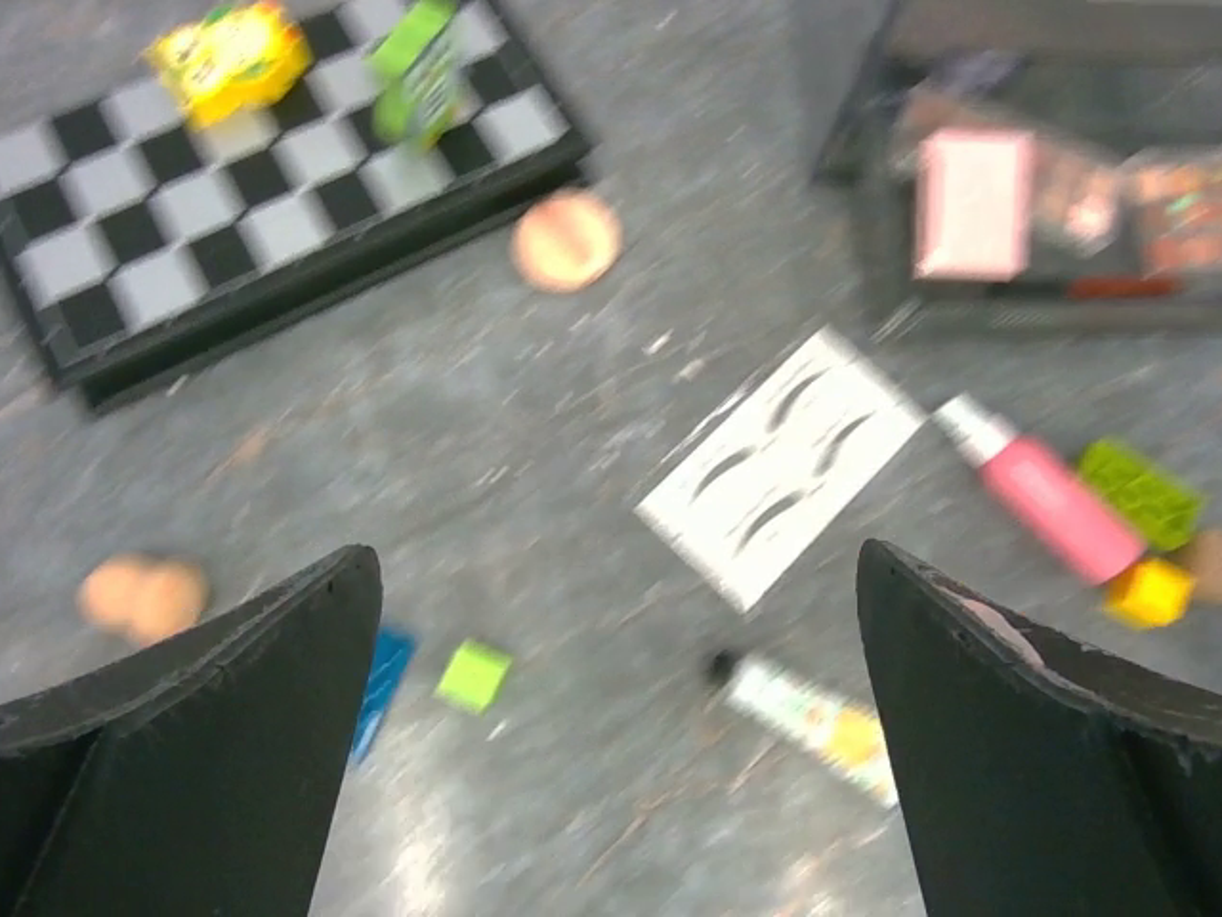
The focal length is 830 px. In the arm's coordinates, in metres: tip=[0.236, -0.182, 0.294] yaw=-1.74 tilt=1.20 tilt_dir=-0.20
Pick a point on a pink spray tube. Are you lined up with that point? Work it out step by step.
Pink spray tube: at (1032, 482)
Where the gripper would land if it went straight down: (581, 673)
Error right in the picture: about 0.239 m
Error up in the picture: about 0.095 m
Picture right, in the arm's axes = (cos(yaw), sin(yaw)) = (cos(-1.74), sin(-1.74)) = (-0.168, -0.986)
Picture up, in the arm's axes = (-sin(yaw), cos(yaw)) = (0.986, -0.168)
Move = error right * picture right + error up * picture up = 0.239 * (-0.168, -0.986) + 0.095 * (0.986, -0.168) = (0.054, -0.252) m
New position = tip + move = (0.236, -0.182) + (0.054, -0.252) = (0.290, -0.434) m
Distance to move = sqrt(0.054^2 + (-0.252)^2) = 0.258 m
Lined up (within 0.02 m)? 0.258 >= 0.02, so no
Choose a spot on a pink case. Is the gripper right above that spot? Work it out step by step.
Pink case: at (974, 176)
Where the gripper would land if it went straight down: (581, 673)
Error right in the picture: about 0.203 m
Error up in the picture: about 0.245 m
Picture right, in the arm's axes = (cos(yaw), sin(yaw)) = (cos(-1.74), sin(-1.74)) = (-0.168, -0.986)
Picture up, in the arm's axes = (-sin(yaw), cos(yaw)) = (0.986, -0.168)
Move = error right * picture right + error up * picture up = 0.203 * (-0.168, -0.986) + 0.245 * (0.986, -0.168) = (0.207, -0.241) m
New position = tip + move = (0.236, -0.182) + (0.207, -0.241) = (0.443, -0.423) m
Distance to move = sqrt(0.207^2 + (-0.241)^2) = 0.318 m
Lined up (within 0.02 m)? 0.318 >= 0.02, so no
